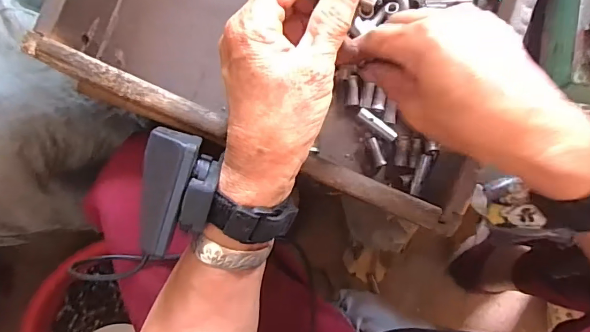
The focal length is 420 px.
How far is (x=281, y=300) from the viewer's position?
1.138 ft

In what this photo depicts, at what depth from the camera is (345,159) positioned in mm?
365

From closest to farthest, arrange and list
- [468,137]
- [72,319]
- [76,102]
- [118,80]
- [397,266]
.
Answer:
[468,137], [118,80], [76,102], [72,319], [397,266]

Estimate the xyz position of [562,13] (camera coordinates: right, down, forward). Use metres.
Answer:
(0.224, -0.128, 0.355)

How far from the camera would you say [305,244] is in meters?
0.764

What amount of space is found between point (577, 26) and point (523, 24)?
6.2 cm

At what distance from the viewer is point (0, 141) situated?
0.350 m

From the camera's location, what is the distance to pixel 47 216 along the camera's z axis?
44.6 centimetres

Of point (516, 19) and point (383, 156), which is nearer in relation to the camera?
point (516, 19)

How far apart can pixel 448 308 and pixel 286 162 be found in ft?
2.208

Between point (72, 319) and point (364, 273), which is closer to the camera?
point (72, 319)

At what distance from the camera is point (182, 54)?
37.3cm

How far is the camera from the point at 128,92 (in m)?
0.283

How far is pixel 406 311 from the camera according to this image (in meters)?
0.781

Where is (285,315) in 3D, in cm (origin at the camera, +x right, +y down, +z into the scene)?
(-0.8, 12.3, 34.9)

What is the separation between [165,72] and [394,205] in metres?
0.227

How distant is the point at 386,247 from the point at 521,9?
516mm

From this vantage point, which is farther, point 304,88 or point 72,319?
point 72,319

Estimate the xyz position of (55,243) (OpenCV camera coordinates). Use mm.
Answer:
(-496, 162, 879)

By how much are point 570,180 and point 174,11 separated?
0.318m

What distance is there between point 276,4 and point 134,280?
0.242 metres

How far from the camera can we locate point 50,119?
36.9 centimetres

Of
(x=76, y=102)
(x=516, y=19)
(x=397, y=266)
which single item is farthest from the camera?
(x=397, y=266)
